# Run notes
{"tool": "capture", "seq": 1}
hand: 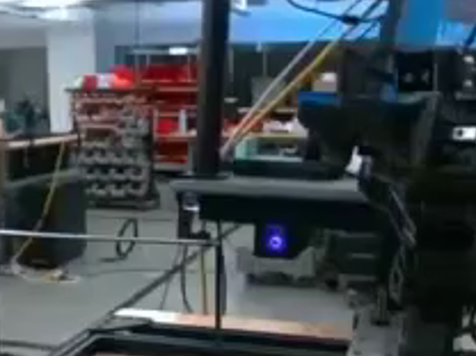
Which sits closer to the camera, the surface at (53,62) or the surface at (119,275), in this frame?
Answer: The surface at (119,275) is nearer.
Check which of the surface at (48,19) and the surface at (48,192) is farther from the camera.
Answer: The surface at (48,19) lies farther out.
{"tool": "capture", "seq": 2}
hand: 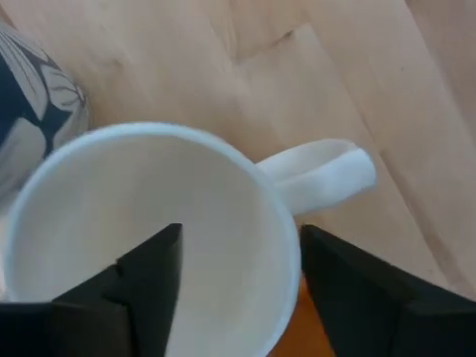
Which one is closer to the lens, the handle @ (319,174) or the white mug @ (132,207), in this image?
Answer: Pretty sure it's the handle.
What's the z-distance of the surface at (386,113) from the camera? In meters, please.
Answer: Maybe 0.18 m.
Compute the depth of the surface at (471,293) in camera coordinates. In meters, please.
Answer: The surface at (471,293) sits about 0.20 m away.
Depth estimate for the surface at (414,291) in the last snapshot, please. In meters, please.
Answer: Looks like 0.06 m.
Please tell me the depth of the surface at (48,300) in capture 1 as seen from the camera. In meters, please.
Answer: Looks like 3.35 m.
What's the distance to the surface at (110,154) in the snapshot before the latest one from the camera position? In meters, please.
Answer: Somewhere near 4.30 m.
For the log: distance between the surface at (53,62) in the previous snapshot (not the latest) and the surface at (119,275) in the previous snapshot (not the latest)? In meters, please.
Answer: They're about 1.73 m apart.
